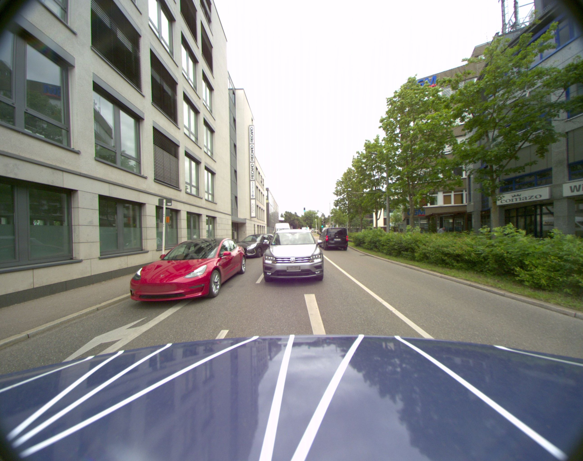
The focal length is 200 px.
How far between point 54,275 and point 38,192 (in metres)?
2.10

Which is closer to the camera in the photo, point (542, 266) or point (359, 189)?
point (542, 266)

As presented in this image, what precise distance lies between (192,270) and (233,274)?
66.7 inches

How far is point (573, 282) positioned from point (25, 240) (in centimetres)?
1230

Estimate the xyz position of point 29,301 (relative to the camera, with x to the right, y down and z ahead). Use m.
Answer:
(-6.07, 1.58, 4.73)

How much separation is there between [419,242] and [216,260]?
835 centimetres

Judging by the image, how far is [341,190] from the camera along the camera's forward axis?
39.9 m

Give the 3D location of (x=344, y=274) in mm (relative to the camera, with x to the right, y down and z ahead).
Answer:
(2017, 1592, 7937)

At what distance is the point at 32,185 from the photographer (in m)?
4.83

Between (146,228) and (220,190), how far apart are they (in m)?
9.69

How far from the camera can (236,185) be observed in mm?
27311

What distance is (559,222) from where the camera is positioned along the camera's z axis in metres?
11.8

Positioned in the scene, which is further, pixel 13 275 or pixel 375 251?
pixel 375 251

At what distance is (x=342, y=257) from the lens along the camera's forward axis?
13010 mm

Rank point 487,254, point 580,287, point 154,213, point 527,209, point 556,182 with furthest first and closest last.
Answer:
point 527,209, point 556,182, point 154,213, point 487,254, point 580,287

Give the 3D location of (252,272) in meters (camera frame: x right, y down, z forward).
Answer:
(-1.72, 1.70, 8.74)

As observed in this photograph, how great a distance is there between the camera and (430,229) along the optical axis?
22640 millimetres

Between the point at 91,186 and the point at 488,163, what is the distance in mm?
17868

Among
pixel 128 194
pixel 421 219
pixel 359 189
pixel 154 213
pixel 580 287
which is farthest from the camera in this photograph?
pixel 359 189

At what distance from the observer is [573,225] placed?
13.9 m

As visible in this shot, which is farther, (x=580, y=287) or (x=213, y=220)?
(x=213, y=220)

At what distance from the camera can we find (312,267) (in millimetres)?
5772

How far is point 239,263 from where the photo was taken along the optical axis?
7.45 metres
